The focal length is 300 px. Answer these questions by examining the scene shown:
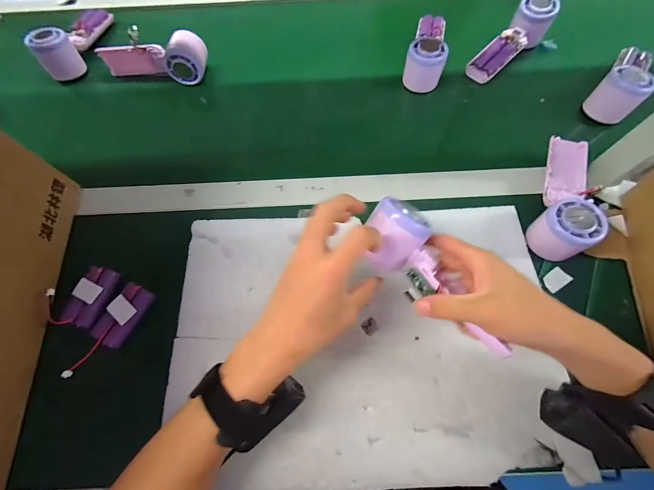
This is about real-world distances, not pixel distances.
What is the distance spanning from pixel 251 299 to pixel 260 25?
500 mm

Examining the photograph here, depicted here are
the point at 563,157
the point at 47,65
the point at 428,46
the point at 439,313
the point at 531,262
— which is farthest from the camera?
the point at 47,65

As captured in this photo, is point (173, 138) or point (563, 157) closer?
point (563, 157)

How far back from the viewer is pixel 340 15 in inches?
22.27

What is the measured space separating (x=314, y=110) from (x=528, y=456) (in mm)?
620

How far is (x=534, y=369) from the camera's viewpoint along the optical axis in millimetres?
295

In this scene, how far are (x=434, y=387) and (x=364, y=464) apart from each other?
0.098 metres

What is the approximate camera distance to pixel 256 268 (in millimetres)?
353

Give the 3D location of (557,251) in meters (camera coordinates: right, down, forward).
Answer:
(0.264, 0.007, 0.342)

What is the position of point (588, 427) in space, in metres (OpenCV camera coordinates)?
(0.209, 0.146, 0.238)

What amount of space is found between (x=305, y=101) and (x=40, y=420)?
620mm

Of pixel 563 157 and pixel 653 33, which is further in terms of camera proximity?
pixel 653 33

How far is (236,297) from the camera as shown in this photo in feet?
1.119

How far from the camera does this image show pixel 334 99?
2.006ft

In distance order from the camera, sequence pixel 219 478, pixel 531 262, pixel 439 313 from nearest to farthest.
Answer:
1. pixel 439 313
2. pixel 219 478
3. pixel 531 262

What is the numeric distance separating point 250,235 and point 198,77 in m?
0.301

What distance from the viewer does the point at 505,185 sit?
383 mm

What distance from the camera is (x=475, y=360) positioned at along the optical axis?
1.005 feet

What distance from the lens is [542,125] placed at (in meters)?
0.468

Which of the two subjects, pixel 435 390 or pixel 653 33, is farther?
pixel 653 33

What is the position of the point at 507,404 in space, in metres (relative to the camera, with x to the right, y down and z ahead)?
(0.178, 0.157, 0.293)

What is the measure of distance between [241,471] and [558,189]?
0.463 metres

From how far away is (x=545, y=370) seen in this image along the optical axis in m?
0.291
